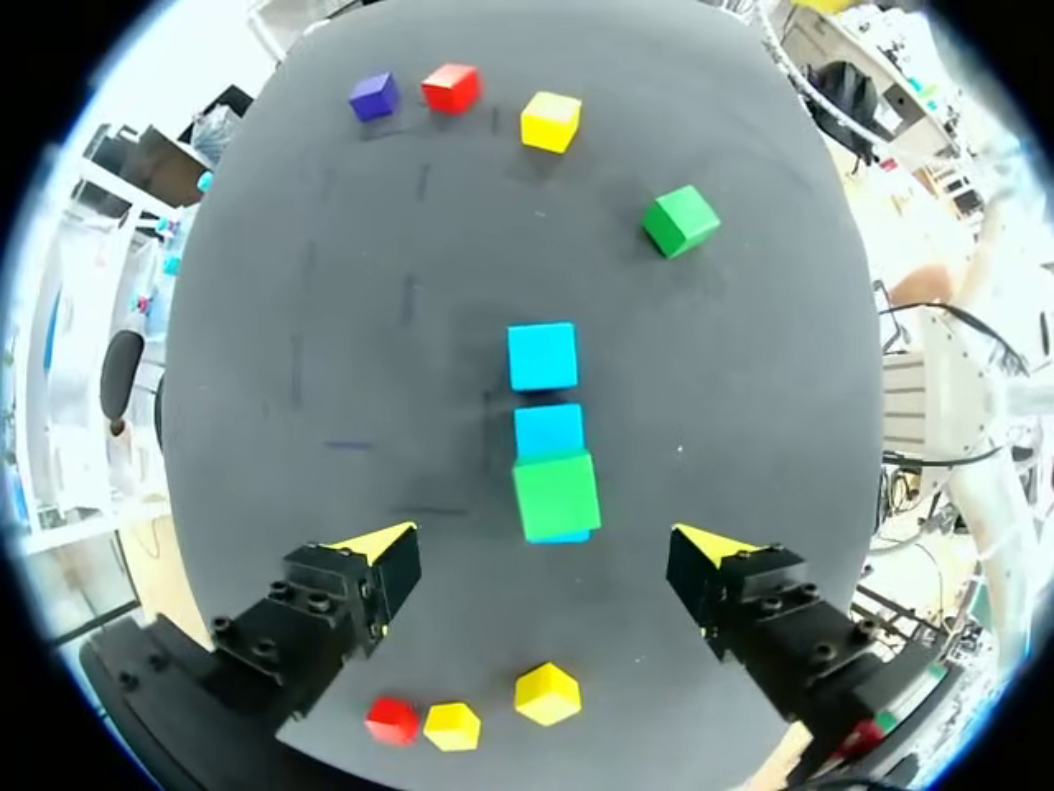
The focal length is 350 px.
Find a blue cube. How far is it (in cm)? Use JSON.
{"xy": [544, 361], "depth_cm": 16.0}
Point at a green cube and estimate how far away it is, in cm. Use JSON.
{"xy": [682, 221], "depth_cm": 16.2}
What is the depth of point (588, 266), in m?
0.191
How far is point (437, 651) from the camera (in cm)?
18.4
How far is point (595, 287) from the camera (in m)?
0.190
